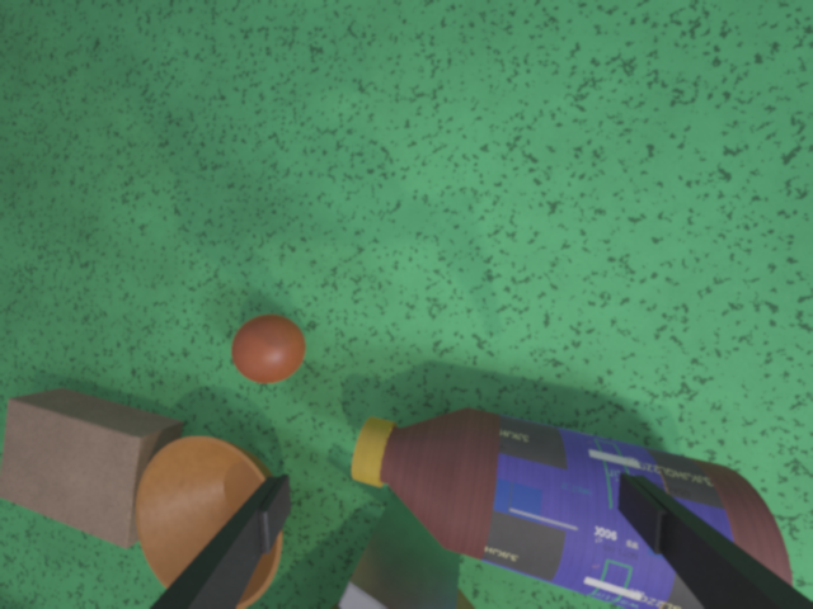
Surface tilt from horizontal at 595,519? 21 deg.
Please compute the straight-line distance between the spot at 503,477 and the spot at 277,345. 0.124 meters.
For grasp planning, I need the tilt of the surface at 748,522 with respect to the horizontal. 45 deg.
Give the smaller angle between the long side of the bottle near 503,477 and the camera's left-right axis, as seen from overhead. 9 deg.
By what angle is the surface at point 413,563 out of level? 90 deg.
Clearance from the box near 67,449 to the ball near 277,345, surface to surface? 0.080 meters.
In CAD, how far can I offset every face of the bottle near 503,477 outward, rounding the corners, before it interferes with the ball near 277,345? 0.052 meters.
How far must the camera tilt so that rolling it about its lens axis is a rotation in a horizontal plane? 13 deg.
